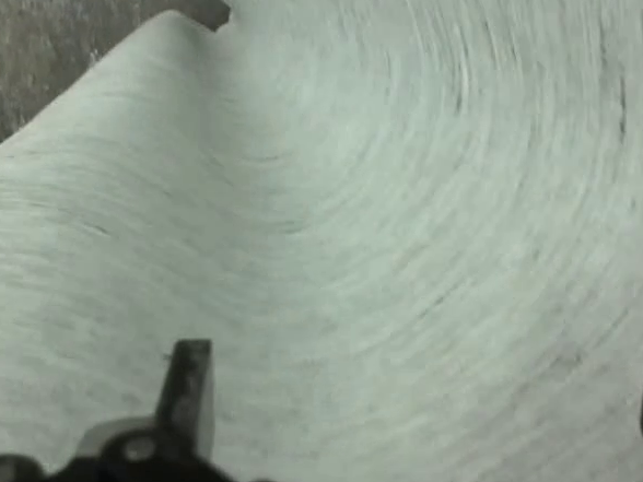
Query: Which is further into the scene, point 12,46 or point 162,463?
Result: point 12,46
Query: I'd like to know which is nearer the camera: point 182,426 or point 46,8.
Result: point 182,426
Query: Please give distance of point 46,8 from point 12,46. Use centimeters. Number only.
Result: 9.5
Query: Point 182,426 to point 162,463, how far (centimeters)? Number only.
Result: 1.4
